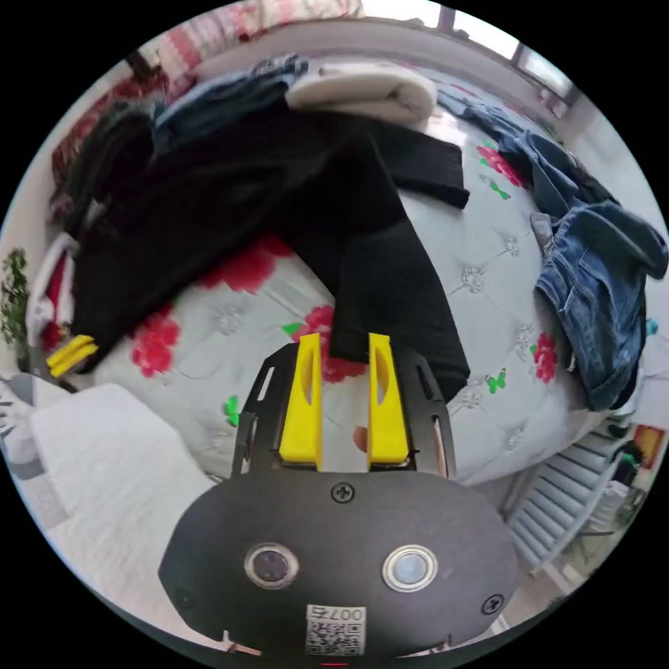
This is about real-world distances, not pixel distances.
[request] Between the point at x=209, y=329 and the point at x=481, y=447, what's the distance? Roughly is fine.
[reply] 37cm
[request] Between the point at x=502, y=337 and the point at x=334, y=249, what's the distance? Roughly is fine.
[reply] 23cm
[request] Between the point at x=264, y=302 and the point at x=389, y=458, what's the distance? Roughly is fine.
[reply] 19cm
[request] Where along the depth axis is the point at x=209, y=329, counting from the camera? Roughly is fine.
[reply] 20cm
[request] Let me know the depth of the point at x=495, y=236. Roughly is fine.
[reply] 20cm
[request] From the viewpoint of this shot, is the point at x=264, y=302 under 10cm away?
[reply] No
